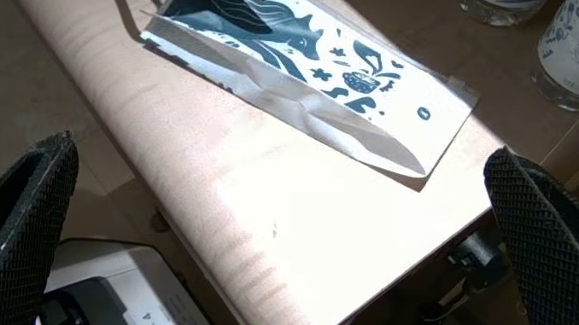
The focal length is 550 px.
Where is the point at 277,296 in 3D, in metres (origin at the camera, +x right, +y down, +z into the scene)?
(-0.008, 0.082, 0.337)

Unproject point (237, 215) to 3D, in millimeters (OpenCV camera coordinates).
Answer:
(-35, 35, 362)

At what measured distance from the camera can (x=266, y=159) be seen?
38.4 centimetres

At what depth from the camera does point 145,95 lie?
1.345ft

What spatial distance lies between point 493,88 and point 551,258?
339mm

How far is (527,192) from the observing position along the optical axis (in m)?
0.111

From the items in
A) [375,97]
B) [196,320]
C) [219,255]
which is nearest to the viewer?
[219,255]

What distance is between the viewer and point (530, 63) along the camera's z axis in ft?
1.383

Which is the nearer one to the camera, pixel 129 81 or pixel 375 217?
pixel 375 217

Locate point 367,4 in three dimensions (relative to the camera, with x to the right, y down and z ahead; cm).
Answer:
(6.1, -12.7, 45.8)

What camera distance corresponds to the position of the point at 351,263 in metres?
0.347

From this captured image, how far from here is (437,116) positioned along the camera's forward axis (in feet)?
1.327

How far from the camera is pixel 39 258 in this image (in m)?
0.094

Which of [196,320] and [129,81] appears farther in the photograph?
[196,320]

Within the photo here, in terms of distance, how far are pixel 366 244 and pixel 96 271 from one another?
0.655m

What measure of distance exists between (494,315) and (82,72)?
0.850 metres

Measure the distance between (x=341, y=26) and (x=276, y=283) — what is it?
0.686 ft

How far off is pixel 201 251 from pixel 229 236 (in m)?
0.024

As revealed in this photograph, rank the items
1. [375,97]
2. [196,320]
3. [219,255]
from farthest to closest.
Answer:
1. [196,320]
2. [375,97]
3. [219,255]

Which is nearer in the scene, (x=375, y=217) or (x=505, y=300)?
(x=375, y=217)

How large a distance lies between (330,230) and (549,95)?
0.615 ft

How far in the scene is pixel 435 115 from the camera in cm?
40.5

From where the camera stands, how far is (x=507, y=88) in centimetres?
41.9
